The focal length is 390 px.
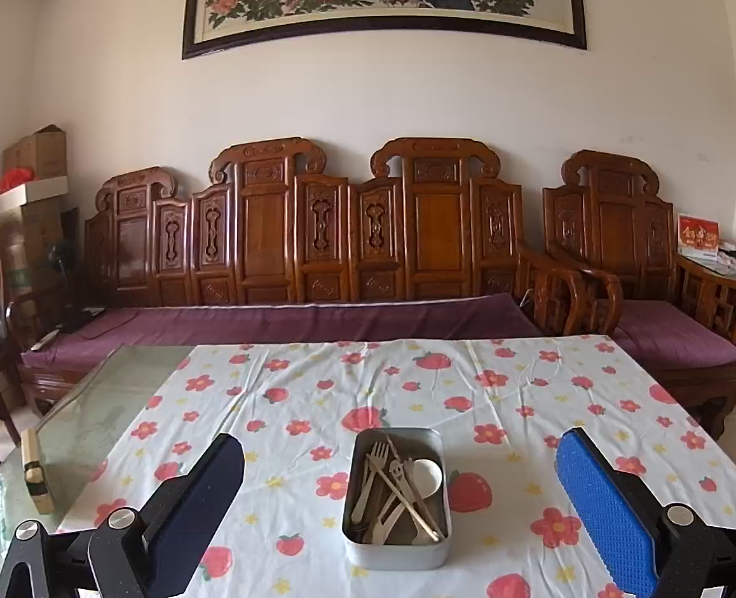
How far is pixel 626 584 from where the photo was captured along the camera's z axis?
0.053m

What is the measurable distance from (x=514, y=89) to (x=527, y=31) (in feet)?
0.965

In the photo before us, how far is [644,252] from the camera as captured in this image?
4.691 ft

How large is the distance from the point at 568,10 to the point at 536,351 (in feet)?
5.086

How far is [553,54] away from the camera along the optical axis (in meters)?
1.314

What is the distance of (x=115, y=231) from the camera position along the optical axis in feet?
5.319

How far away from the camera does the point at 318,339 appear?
121.6 cm

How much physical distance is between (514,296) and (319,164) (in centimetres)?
95.1

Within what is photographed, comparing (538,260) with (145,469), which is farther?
(538,260)

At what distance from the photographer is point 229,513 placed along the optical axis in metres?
0.450

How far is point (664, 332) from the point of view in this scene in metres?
1.062

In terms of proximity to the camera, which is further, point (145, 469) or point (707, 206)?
point (707, 206)

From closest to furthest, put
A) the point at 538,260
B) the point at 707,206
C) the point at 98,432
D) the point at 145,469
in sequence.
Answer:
the point at 145,469, the point at 98,432, the point at 538,260, the point at 707,206

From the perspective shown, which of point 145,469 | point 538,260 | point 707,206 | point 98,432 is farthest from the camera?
point 707,206

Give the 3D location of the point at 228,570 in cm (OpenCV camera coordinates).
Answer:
(-17.4, 31.4, 35.9)

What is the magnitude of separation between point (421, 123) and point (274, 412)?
50.35 inches

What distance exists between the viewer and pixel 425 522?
1.324 feet

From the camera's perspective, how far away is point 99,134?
5.054 feet

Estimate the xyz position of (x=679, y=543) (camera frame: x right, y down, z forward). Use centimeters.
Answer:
(6.0, 4.8, 4.7)

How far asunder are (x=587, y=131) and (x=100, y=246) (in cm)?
235.4

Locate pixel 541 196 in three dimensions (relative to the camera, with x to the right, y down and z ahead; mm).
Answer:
(729, -451, 1515)

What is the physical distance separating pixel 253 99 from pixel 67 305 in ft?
4.217

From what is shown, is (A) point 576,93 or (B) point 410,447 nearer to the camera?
(B) point 410,447
